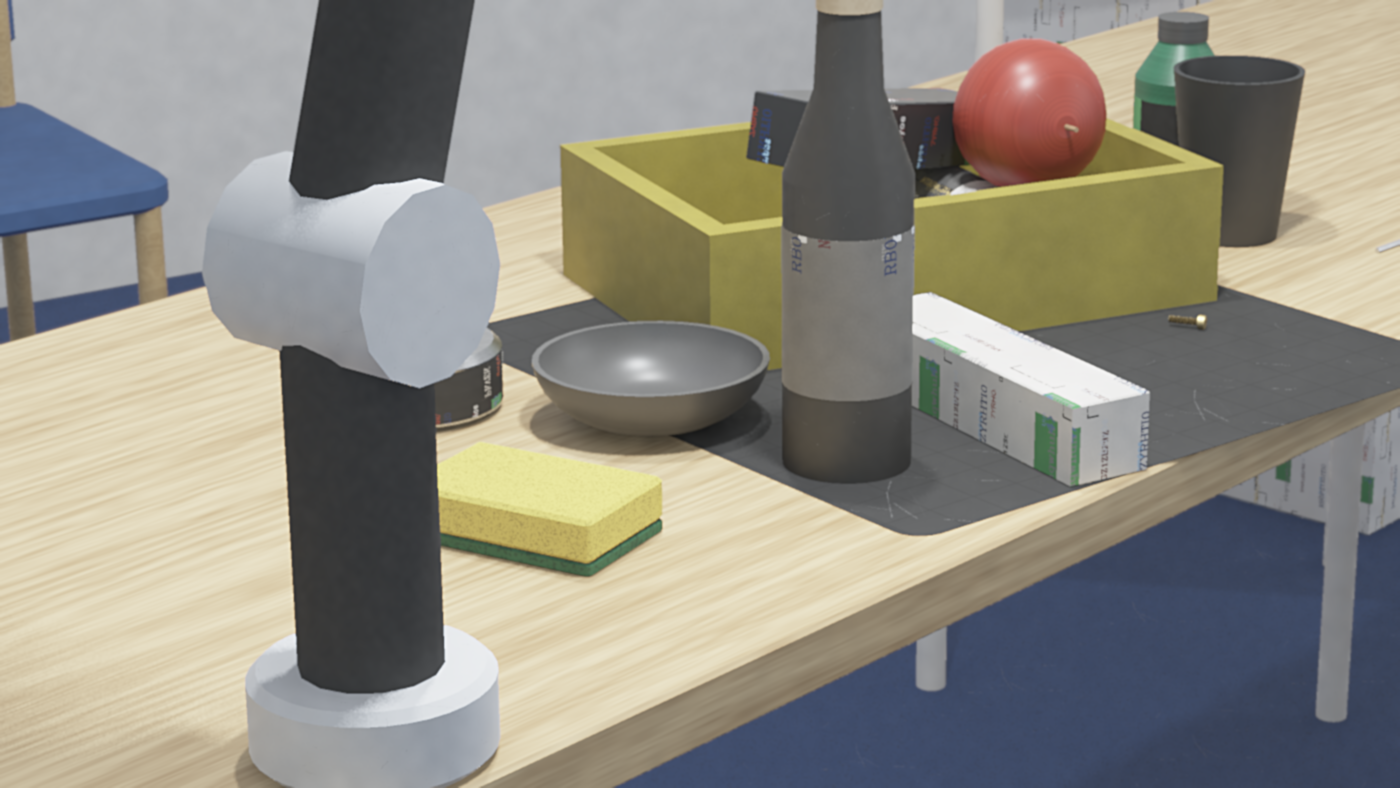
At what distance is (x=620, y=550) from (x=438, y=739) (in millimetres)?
231

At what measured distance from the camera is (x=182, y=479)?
141.3 cm

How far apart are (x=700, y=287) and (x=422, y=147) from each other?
0.489m

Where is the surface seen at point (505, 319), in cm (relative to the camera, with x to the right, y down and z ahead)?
(-10.4, -4.0, 163.7)

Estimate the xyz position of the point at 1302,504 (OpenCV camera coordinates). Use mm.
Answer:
(661, 121, 3363)

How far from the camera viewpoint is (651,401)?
55.98 inches

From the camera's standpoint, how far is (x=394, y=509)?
1.085 meters

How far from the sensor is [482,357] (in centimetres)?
147.4

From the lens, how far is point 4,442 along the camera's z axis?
1.463 meters

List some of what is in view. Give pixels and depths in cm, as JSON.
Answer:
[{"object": "bowl", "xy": [650, 371], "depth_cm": 152.1}, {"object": "box", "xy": [1025, 396], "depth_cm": 140.9}]

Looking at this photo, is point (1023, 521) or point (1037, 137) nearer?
point (1023, 521)

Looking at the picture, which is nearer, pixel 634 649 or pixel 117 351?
pixel 634 649

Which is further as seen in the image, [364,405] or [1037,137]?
[1037,137]

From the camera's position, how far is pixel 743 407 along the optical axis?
149.9 centimetres

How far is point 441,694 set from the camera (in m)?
1.104

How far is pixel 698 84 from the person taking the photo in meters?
4.683

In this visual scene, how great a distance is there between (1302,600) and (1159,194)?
5.286ft

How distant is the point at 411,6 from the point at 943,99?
677 mm
